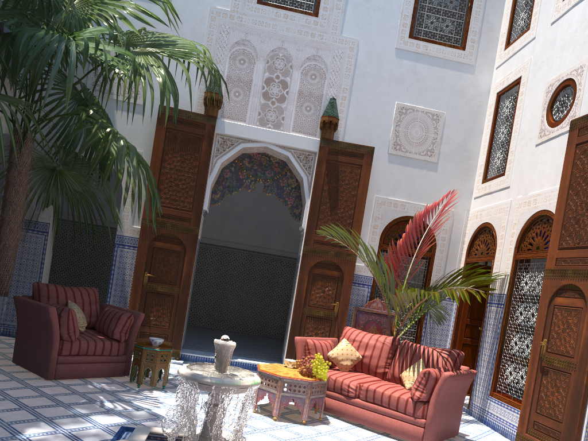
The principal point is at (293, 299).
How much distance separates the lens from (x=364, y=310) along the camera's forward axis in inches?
210

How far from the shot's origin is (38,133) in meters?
4.99

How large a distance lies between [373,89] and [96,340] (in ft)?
12.4

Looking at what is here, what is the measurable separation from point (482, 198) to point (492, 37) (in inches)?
71.1

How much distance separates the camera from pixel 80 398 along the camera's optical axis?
3.33 metres

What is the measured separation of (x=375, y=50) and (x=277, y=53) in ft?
3.42

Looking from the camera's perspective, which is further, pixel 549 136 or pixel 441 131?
pixel 441 131

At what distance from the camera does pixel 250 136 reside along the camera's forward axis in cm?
520

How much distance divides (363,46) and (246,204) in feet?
10.7

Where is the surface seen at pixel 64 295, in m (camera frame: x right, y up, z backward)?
(-1.84, 0.04, -4.03)

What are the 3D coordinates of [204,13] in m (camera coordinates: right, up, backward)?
(-0.91, 2.91, -5.12)

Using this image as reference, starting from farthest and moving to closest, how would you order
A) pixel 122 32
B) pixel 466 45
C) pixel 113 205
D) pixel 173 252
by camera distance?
1. pixel 466 45
2. pixel 173 252
3. pixel 113 205
4. pixel 122 32

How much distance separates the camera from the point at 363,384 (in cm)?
381

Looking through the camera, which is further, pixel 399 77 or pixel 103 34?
pixel 399 77

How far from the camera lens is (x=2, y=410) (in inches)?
112

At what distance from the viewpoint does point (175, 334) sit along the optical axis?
16.9 feet

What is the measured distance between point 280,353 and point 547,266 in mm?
3475

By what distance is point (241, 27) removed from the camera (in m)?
5.16

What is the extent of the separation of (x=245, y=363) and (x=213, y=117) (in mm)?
2550

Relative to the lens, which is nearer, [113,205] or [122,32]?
[122,32]

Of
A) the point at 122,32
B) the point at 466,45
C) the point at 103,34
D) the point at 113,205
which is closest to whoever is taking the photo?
the point at 103,34

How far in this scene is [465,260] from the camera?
545 centimetres

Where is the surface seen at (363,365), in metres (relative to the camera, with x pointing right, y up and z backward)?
(0.59, -0.55, -4.23)
